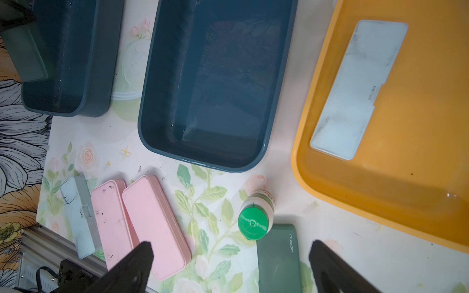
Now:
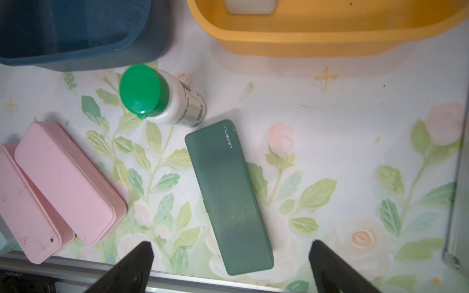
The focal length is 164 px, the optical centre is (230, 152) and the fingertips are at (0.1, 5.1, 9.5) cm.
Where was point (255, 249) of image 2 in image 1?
out of view
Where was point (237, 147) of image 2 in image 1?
[296, 250]
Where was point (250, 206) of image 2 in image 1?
out of view
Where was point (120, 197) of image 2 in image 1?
[188, 248]
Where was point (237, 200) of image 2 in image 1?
[287, 291]
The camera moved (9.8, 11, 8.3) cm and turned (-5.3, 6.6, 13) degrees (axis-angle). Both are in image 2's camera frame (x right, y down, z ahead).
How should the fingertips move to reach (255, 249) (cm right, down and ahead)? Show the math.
Same point in image 1: out of view, so can't triangulate
Estimated depth: about 22.3 cm
Right of the camera: about 3.5 cm
Down from the camera: about 12.3 cm
Offset = (right, down, depth) - fingertips = (3.5, 12.3, 22.3) - (0.1, 5.1, 9.5) = (3.4, 7.2, 12.8) cm
Between the fingers? no
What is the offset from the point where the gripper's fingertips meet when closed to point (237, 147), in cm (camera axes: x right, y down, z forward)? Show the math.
Same point in image 1: (296, 250)
Lens distortion: small, but non-square pixels can throw off triangulation
Estimated depth: about 21.1 cm
Right of the camera = (x - centre x) * depth / focal length = (237 - 230) * 21.1 / 164 = 0.9 cm
Down from the camera = (y - centre y) * depth / focal length = (147 - 152) * 21.1 / 164 = -0.6 cm
Offset = (right, down, depth) - fingertips = (0.9, -0.6, 21.1) - (0.1, 5.1, 9.5) = (0.8, -5.7, 11.6) cm
Between the fingers? no
